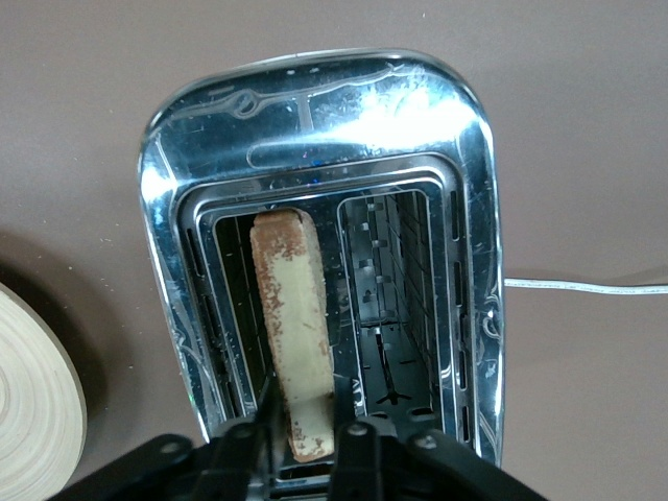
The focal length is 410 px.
Q1. width of the toast at x=293, y=314?
A1. Approx. 0.9 inches

Q2. Give me a length estimate for the toast at x=293, y=314.
A2. Approx. 3.7 inches

Q3. How far are the toast at x=293, y=314 and the toaster at x=314, y=125 from each other?
A3. Approx. 2.8 inches

